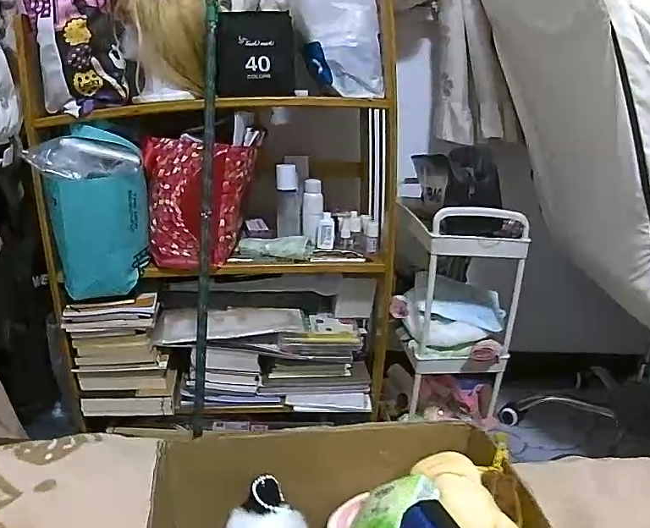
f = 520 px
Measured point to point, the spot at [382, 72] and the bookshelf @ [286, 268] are 428 mm apart.
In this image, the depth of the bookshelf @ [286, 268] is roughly 1017 mm.
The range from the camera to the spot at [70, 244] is 885 mm.
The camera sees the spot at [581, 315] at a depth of 1446 mm.
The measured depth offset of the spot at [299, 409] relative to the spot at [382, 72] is 158 mm.
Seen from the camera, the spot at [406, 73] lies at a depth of 1213 mm.
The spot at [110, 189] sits 860 mm from the camera.
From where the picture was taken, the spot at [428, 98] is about 1229 mm away.
